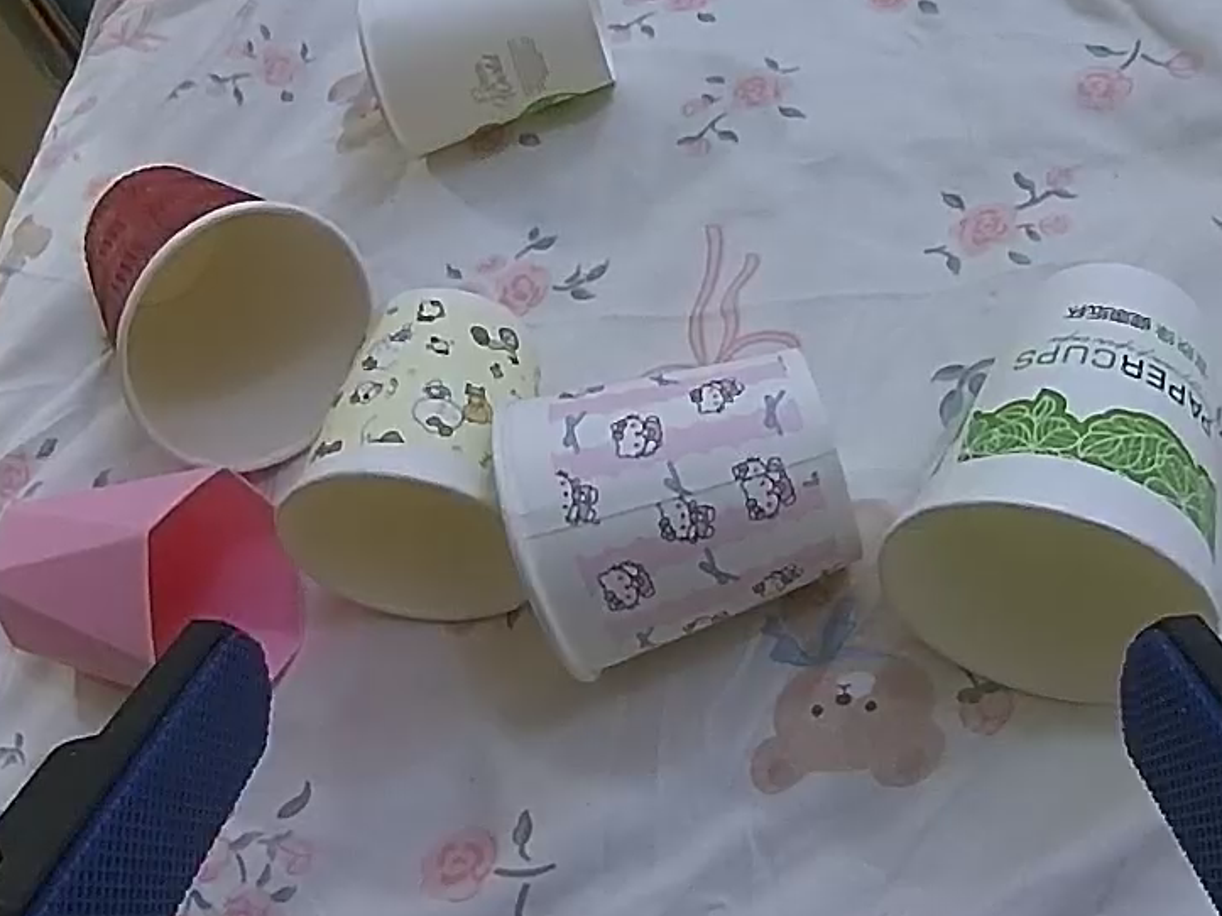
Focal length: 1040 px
| deeper of the pink-print cup at pixel (x=683, y=501) and the red cup at pixel (x=139, y=210) | The red cup. |
| object width the pink-print cup at pixel (x=683, y=501) | 7.1cm. |
| the green-print cup at pixel (x=1058, y=531) distance from lens | 17.8cm. |
